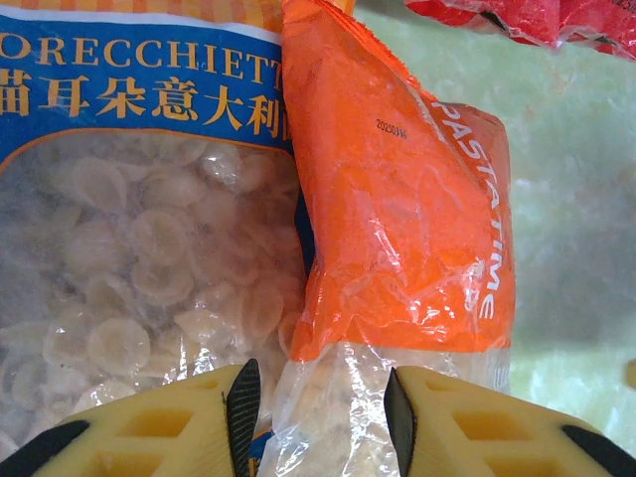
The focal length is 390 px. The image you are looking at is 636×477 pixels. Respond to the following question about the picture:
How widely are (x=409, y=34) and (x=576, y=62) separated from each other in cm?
17.4

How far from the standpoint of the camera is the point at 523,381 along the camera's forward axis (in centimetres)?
26.8

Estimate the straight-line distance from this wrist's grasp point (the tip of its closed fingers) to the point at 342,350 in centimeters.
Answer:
5.7

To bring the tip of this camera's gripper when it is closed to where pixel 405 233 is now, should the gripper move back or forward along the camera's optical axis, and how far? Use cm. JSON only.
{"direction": "forward", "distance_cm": 5.3}

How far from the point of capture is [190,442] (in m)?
0.058

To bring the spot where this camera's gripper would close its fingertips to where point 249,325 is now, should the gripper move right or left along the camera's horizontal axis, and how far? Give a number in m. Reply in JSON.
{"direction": "left", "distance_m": 0.029}

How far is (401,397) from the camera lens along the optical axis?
81 mm

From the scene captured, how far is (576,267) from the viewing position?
0.991 feet

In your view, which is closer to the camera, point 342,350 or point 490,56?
point 342,350

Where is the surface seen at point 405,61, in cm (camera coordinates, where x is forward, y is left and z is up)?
(25.9, -5.9, 11.8)

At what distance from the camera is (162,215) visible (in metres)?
0.152

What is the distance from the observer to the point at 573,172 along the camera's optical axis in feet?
1.027

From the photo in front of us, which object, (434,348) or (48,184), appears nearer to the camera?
(48,184)

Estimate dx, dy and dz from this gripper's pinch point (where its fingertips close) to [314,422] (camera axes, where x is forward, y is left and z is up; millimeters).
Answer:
(48, 2, -38)

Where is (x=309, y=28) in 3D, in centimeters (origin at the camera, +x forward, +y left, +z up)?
(15.3, 0.3, 8.3)

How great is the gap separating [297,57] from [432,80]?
14.7 cm

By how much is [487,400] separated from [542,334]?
0.251 meters

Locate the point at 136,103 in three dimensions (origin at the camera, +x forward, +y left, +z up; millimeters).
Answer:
(140, 65, 48)

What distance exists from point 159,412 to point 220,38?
0.457 feet

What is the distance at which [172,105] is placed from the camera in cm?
14.3

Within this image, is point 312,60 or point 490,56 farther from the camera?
point 490,56

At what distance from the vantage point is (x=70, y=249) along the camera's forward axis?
0.135 metres

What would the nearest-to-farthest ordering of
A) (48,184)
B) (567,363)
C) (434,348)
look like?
(48,184)
(434,348)
(567,363)

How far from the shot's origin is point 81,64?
13.9 cm

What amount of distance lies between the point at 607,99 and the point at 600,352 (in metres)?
0.218

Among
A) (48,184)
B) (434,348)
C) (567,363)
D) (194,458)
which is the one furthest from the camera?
(567,363)

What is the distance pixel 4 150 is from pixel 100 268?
0.163ft
